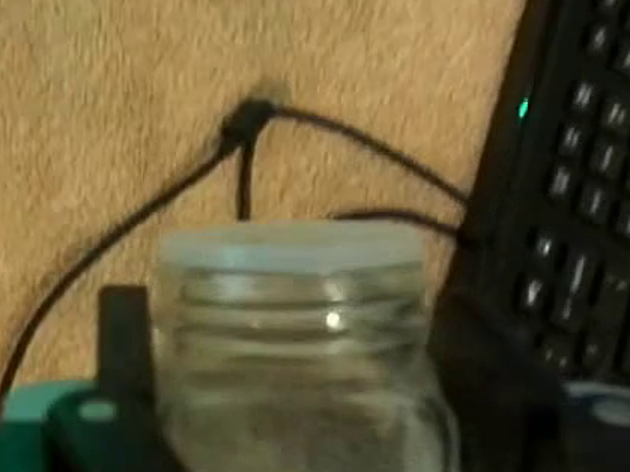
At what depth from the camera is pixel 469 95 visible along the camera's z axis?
471 mm

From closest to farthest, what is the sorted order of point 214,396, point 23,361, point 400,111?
point 214,396
point 23,361
point 400,111

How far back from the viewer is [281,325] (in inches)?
6.24

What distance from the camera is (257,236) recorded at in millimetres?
171

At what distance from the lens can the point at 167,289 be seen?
16.3 cm

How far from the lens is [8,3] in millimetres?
387

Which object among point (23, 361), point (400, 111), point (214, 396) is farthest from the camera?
point (400, 111)

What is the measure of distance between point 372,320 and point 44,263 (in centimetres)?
23.9

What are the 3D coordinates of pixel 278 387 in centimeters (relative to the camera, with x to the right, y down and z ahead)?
(-0.5, 2.1, 15.7)

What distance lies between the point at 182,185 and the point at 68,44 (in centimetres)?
6.7

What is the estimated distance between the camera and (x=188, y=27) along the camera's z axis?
418 millimetres

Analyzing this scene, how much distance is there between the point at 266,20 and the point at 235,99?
1.43 inches

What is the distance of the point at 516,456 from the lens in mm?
142

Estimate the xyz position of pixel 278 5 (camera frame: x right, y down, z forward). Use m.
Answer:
(-0.015, -0.090, 0.439)

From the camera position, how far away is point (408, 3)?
466 mm

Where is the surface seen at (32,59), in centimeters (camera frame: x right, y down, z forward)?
(-10.1, -6.4, 38.8)

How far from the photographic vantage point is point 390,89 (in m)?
0.455

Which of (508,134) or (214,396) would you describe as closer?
(214,396)

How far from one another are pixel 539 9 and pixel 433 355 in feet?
1.111

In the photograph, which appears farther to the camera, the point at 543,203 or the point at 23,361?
the point at 543,203

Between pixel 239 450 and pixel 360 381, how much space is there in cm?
1.9

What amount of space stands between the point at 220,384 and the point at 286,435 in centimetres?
1.1
